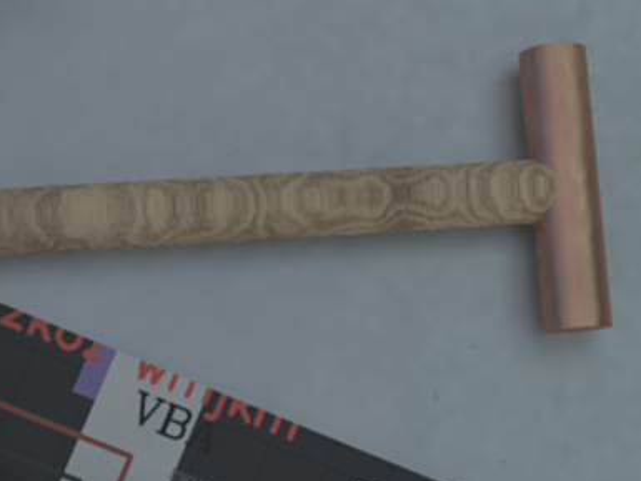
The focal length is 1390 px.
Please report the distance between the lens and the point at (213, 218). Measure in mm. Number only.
517
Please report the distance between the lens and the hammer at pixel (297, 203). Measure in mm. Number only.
519
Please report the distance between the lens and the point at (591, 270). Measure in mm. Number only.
524
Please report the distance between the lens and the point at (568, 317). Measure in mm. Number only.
521
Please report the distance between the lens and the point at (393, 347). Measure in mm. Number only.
539
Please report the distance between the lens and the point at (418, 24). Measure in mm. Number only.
560
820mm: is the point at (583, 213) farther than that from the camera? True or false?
False.
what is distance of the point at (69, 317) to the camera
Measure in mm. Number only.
530
